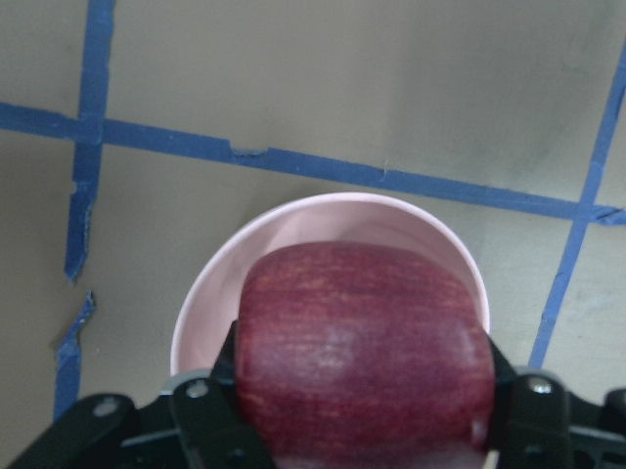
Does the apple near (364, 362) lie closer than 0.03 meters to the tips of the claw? No
